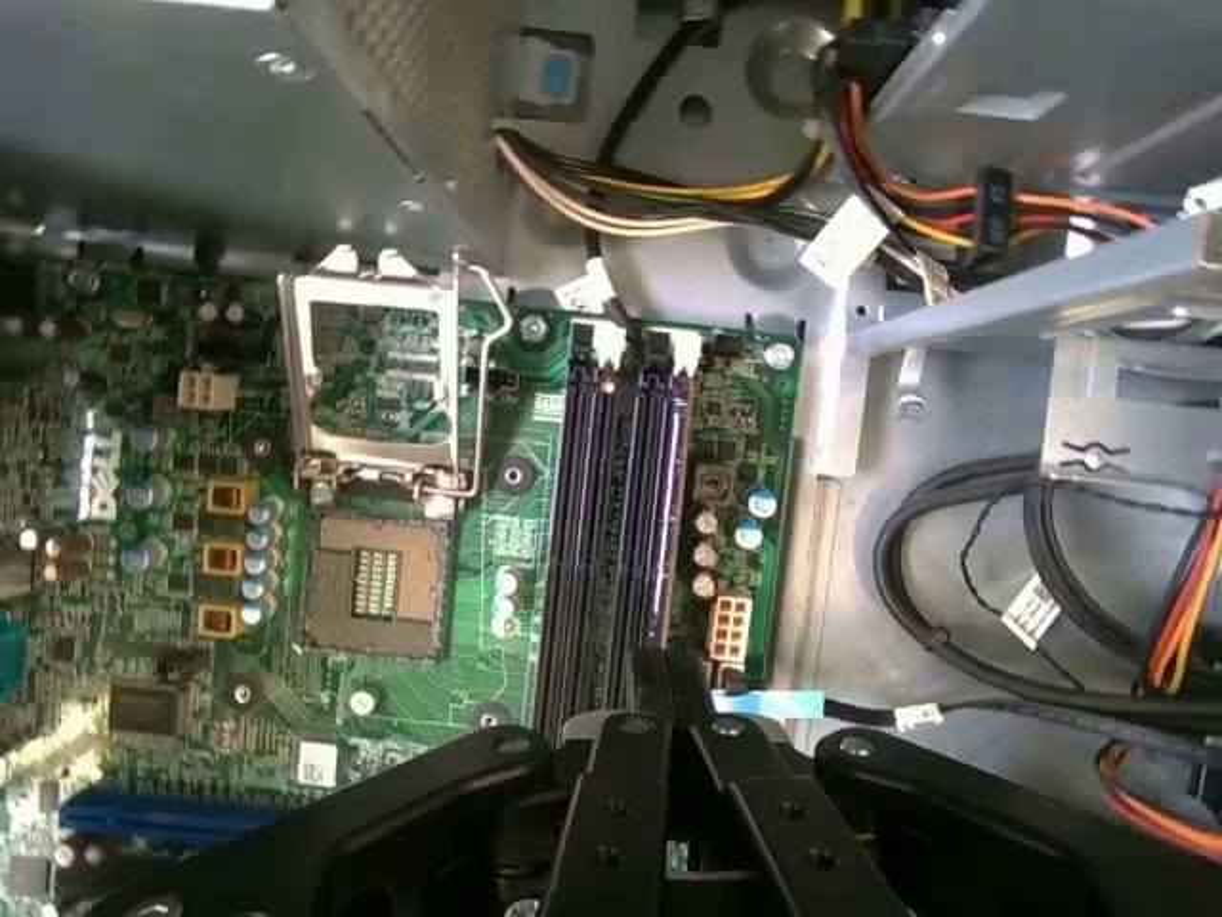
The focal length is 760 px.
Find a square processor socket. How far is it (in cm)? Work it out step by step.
Pixel: (384, 575)
Edges: (310, 581), (445, 592)
Size in the image = sqrt((445 - 310)**2 + (592 - 581)**2) = 135 px
Physical size ~ 4.0 cm
Distance from the camera = focal length * physical size / size in the image = 760 * 4.0 / 135 = 22.5 cm
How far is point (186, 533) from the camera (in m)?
0.22
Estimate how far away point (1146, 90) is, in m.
0.15
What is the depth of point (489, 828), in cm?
10.3
